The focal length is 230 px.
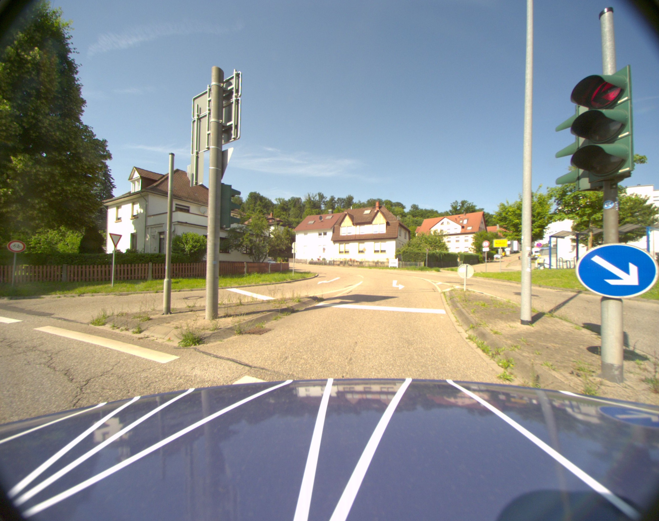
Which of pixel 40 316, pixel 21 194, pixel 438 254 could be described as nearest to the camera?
pixel 40 316

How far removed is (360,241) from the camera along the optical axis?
132 feet

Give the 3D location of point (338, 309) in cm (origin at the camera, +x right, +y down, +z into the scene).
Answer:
(28, 162, 810)

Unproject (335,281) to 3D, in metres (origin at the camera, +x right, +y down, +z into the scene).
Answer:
(0.40, 1.36, 17.26)

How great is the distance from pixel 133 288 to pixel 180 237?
16.1 ft

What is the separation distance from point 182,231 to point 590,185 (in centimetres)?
2797

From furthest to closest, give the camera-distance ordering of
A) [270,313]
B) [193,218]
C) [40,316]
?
[193,218] → [40,316] → [270,313]

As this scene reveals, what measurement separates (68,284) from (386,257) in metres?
34.6

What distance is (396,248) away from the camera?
37698 millimetres

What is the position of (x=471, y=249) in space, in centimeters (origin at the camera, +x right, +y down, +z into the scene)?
(3593, -340, 5899)

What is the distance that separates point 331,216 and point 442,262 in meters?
22.3

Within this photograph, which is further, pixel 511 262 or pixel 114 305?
pixel 511 262

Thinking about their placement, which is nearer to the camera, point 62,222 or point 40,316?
point 40,316

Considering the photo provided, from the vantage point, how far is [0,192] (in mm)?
10310

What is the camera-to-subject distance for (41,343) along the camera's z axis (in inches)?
195

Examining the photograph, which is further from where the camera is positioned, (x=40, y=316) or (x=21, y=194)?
(x=21, y=194)

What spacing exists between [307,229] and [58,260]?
35.0m

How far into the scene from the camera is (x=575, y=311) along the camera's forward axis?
7.59 meters

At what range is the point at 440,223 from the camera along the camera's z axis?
6799 cm

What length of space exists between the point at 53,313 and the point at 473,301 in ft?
48.5

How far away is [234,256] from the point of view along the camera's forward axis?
904 inches

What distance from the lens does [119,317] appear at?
23.4 ft

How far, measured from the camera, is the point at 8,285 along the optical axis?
1177cm
